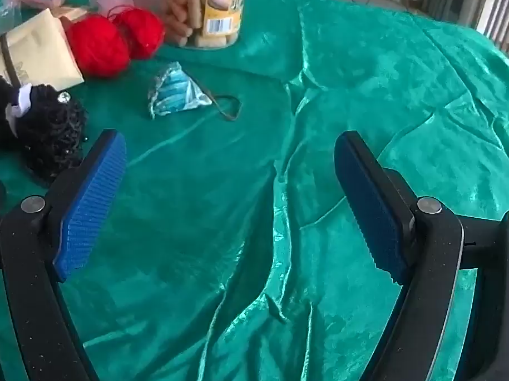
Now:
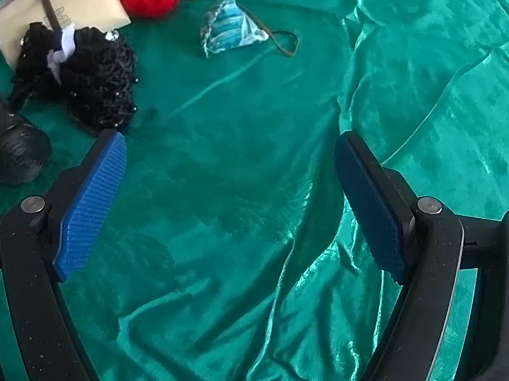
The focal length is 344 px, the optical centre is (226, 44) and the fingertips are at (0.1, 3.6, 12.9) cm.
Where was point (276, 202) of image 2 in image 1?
[210, 256]
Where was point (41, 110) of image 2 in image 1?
out of view
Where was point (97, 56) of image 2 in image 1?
[50, 116]
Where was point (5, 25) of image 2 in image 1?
out of view
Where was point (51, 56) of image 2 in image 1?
[9, 110]
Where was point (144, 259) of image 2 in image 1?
[89, 302]
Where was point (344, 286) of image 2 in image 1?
[272, 333]
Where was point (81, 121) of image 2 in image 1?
[34, 173]
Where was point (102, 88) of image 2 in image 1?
[53, 145]
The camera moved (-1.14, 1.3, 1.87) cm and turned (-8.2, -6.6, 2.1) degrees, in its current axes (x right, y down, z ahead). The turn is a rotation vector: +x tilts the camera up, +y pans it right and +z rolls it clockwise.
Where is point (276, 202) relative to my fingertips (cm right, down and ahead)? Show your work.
Same point in image 1: (210, 256)
Lens distortion: too large to triangulate
Estimated depth ≈ 17.0 cm
Right of the camera ≈ 2.7 cm
Down from the camera ≈ 8.5 cm
From the fingertips = (right, down, depth) - fingertips = (2.7, 8.5, 17.0) - (0.1, 3.6, 12.9) = (2.6, 4.9, 4.1) cm
Between the fingers? no
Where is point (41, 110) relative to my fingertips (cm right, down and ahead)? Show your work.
Same point in image 1: out of view, so can't triangulate
Estimated depth ≈ 21.8 cm
Right of the camera ≈ -13.3 cm
Down from the camera ≈ 4.7 cm
From the fingertips = (right, down, depth) - fingertips = (-13.3, 4.7, 21.8) - (0.1, 3.6, 12.9) = (-13.4, 1.1, 8.9) cm
Between the fingers? no
